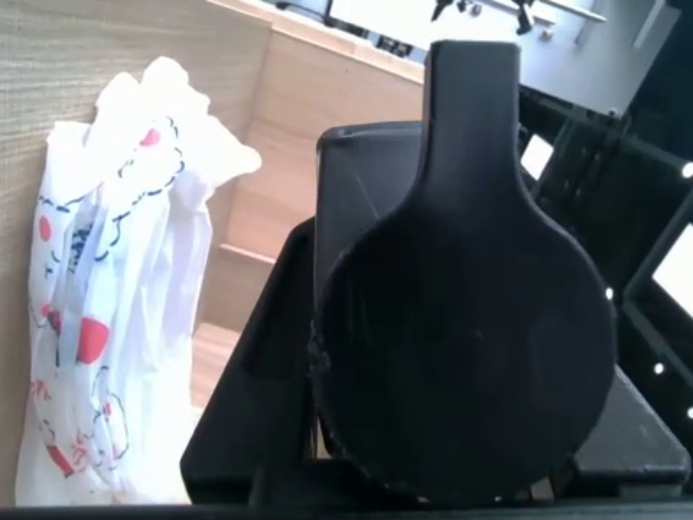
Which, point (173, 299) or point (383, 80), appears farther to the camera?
point (383, 80)

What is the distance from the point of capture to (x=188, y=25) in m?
0.354

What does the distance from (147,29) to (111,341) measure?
19.6 centimetres

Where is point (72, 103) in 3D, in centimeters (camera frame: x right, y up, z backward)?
(-14.6, 8.4, -25.2)

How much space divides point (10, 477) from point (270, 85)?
0.515 meters

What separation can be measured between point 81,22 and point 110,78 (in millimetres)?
45

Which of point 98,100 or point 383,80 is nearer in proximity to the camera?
point 98,100

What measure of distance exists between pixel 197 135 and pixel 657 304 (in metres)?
3.716

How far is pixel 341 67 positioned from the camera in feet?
2.058

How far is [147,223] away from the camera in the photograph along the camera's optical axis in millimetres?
257

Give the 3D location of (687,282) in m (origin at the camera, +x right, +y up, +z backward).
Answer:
(2.093, -0.138, -2.834)

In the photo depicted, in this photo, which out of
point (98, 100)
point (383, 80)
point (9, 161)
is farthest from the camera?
point (383, 80)

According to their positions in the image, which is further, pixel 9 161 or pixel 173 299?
pixel 173 299

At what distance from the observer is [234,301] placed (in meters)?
0.739

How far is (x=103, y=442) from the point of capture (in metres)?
0.294

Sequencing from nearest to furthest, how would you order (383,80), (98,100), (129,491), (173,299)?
(98,100) → (129,491) → (173,299) → (383,80)

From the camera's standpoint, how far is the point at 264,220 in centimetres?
71.1

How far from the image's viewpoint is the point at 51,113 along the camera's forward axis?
0.238 m

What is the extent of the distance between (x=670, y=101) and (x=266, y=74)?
414.1 cm

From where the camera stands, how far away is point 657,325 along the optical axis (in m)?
3.197

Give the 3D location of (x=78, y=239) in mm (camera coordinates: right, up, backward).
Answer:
(-141, 11, -249)

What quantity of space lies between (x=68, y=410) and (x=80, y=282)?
8.6 centimetres

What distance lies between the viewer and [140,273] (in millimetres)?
268
